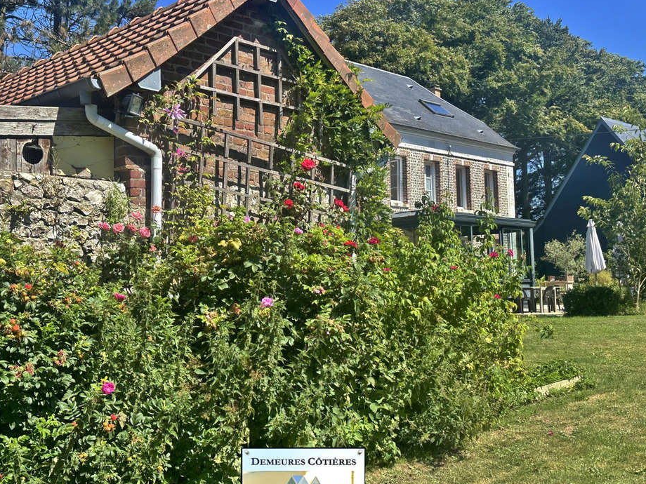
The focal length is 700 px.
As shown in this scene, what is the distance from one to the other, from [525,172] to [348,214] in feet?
121

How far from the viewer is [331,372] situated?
4470 millimetres

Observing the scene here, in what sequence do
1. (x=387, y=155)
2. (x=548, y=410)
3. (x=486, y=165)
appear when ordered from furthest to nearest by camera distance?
1. (x=486, y=165)
2. (x=387, y=155)
3. (x=548, y=410)

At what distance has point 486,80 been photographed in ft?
122

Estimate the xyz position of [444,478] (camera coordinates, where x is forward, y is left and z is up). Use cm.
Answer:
(484, -82, -161)

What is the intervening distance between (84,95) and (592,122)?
3891 centimetres

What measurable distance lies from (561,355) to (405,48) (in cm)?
2569

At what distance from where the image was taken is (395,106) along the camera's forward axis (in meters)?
24.1

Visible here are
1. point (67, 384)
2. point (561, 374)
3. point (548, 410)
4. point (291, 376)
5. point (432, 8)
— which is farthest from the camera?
point (432, 8)

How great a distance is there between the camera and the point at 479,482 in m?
4.75

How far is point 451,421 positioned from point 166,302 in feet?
7.44

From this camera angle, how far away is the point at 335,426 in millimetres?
4448

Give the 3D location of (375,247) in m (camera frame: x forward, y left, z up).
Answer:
(5.84, -0.43, -0.05)

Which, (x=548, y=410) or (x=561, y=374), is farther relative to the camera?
(x=561, y=374)

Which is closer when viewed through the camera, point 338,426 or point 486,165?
point 338,426

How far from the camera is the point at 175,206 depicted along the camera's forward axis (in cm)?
768

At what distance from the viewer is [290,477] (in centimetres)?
319

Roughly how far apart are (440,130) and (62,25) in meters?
14.6

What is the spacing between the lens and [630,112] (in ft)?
72.8

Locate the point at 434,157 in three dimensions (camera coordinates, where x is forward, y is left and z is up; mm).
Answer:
(24675, -3885, 2958)

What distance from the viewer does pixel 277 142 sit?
29.1 feet

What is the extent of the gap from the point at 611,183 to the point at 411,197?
6.87m

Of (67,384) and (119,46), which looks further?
(119,46)
